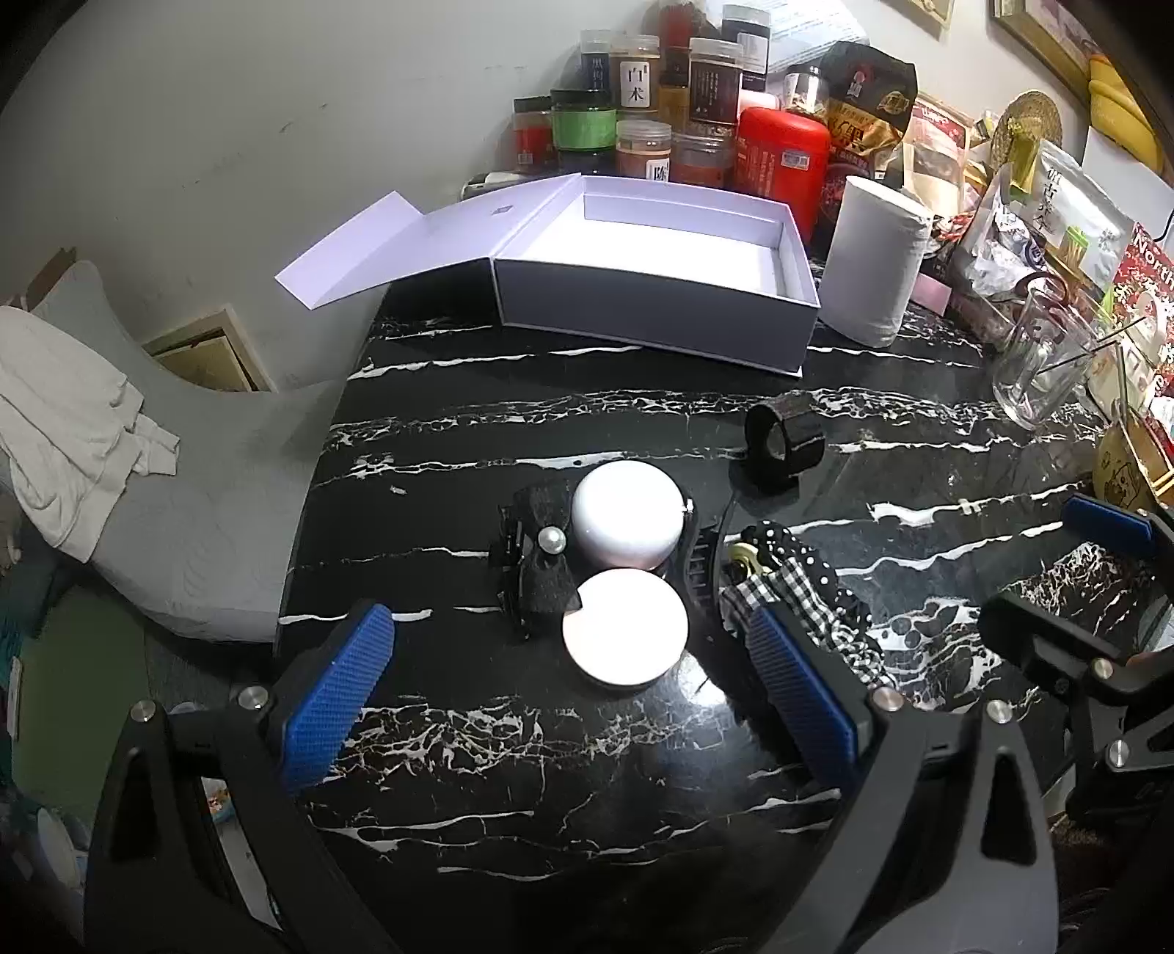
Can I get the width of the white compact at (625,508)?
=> 5.0 cm
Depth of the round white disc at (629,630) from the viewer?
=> 18.0 cm
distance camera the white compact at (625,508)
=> 20.0 cm
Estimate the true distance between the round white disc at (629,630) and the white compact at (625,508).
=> 5.4 cm
